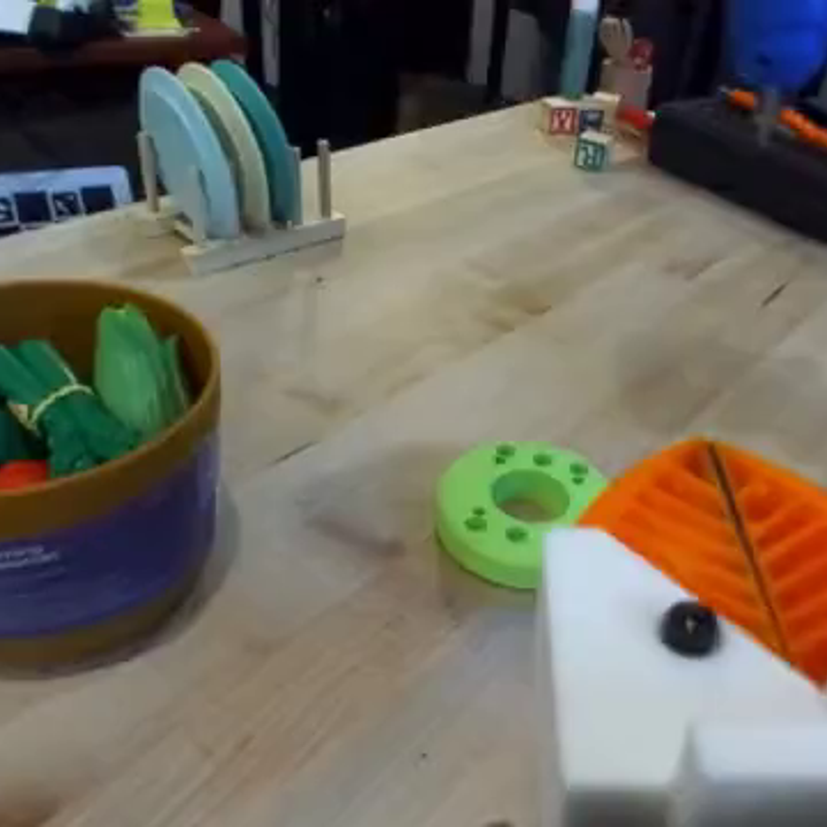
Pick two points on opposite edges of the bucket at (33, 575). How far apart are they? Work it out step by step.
Real size ~ 15.1 cm
Edges: (2, 286), (2, 662)
Size in the image = 662 - 286 = 376 px
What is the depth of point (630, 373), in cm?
54.1
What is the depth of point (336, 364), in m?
0.507
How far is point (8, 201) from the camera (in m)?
1.398
